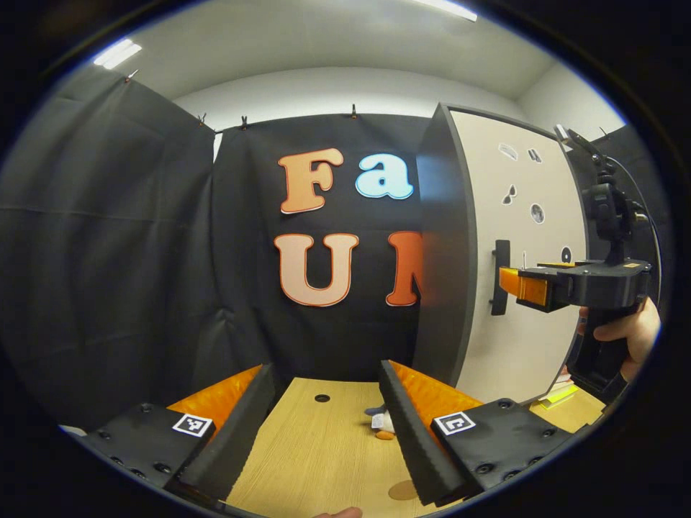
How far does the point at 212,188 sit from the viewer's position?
831mm

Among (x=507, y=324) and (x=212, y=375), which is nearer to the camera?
(x=507, y=324)

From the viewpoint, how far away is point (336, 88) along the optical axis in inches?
35.59

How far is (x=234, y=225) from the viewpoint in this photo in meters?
0.84

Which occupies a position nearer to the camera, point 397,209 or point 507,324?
point 507,324

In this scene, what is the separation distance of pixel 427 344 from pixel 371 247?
0.44 meters

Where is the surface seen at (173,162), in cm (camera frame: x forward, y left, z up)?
(60.5, 62.4, 41.4)

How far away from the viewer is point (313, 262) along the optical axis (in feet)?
2.84

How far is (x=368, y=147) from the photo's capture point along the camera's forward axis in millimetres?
890

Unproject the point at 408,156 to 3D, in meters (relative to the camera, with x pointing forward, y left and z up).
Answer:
(0.881, -0.281, 0.501)

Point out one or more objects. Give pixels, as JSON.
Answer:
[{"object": "tabletop", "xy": [311, 447]}]

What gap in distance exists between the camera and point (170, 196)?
0.60 meters

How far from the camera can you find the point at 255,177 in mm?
884

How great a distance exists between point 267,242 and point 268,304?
0.29 meters

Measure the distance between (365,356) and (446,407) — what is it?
0.83 meters

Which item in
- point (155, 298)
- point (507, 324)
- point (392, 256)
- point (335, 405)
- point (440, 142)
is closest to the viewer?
point (507, 324)

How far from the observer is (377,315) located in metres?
0.83

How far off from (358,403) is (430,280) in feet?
1.74
